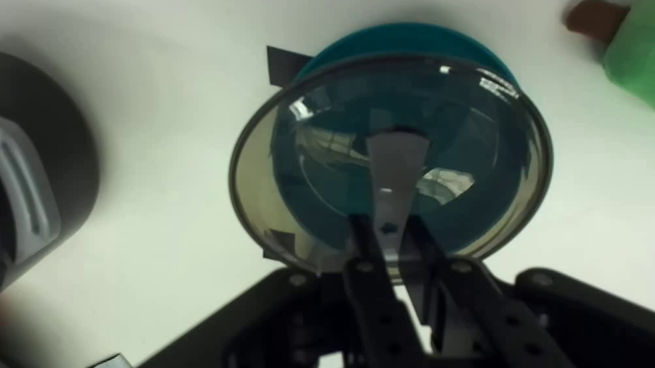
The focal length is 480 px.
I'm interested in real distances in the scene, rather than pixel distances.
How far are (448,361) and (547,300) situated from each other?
35 mm

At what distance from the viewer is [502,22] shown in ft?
0.716

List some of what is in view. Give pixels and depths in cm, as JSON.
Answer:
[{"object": "lid", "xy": [325, 107], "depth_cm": 16.9}]

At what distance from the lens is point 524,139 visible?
0.567 feet

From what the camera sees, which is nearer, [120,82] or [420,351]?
[420,351]

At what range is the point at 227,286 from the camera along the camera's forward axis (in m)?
0.292

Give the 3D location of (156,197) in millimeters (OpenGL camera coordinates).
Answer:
(-99, -8, -269)

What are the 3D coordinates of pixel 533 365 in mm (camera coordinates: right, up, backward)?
(36, -32, -86)

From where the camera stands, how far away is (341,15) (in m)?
0.222

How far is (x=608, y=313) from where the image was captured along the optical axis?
11.0 cm

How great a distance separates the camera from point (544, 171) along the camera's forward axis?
0.179 m

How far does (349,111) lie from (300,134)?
2.0 centimetres

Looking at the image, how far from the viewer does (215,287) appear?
0.960 ft

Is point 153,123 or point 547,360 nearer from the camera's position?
point 547,360

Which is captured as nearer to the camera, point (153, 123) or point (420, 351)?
point (420, 351)

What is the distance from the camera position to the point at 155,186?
266 millimetres

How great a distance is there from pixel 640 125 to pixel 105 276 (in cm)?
30.5
